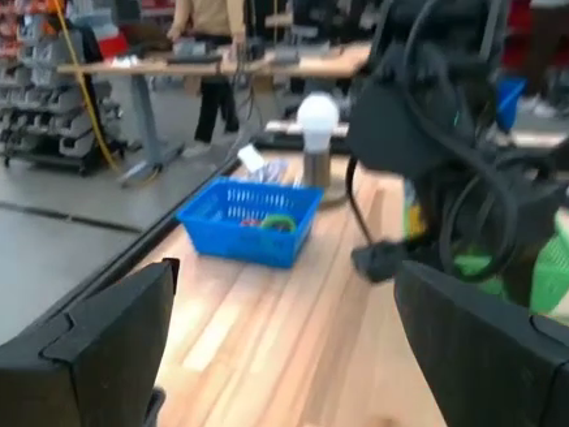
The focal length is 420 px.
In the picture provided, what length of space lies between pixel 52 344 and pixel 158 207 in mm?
2462

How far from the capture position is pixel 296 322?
416 millimetres

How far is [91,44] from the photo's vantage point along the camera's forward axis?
7.702 feet

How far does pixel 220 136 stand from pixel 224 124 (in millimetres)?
145

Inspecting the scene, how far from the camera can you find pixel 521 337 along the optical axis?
0.227 ft

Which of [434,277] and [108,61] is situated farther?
[108,61]

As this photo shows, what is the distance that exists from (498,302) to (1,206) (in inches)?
119.59

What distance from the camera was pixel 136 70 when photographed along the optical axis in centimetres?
218.1

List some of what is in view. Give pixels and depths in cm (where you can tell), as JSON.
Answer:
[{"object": "blue bin", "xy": [249, 219]}, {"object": "light bulb", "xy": [318, 136], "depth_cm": 58.9}]

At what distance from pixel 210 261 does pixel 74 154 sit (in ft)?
8.75

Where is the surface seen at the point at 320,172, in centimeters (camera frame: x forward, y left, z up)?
(61.8, -5.1, 6.0)

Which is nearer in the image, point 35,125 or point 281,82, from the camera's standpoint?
point 35,125

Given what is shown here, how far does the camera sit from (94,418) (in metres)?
0.06

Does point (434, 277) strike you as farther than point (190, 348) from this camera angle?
No

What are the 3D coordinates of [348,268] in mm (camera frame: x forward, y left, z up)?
(488, -71, -63)

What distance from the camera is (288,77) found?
3.58 m

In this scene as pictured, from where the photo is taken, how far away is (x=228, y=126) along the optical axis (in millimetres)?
3271

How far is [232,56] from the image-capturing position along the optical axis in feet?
7.23
